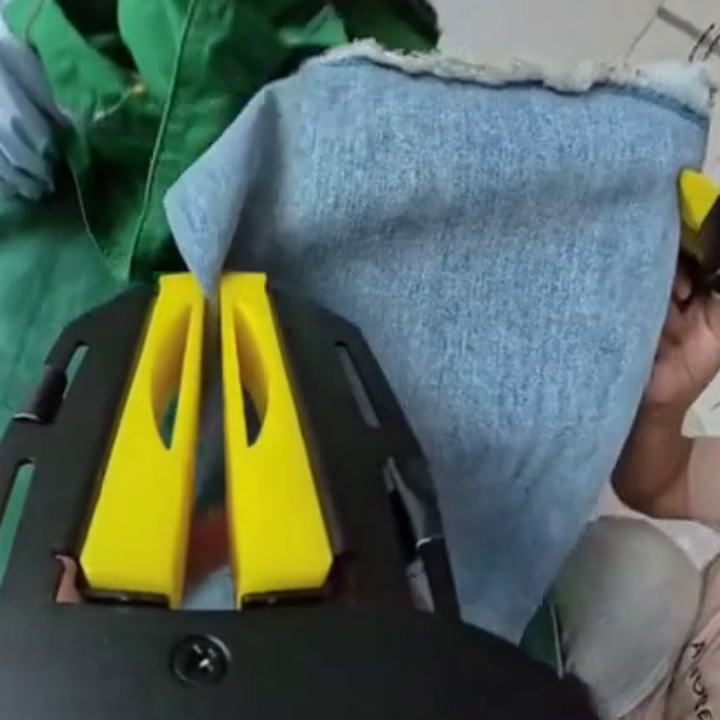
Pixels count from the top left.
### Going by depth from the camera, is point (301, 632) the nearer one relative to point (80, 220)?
Yes

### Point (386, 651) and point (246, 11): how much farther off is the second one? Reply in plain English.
It's 26.7 centimeters deeper.

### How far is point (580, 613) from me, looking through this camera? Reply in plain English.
Depth: 60.5 centimeters.

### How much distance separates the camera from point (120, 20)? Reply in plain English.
Depth: 36.5 centimeters.

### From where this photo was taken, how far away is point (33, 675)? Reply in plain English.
4.2 centimeters, roughly.

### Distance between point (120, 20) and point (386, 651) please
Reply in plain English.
Close to 53.1 centimeters.

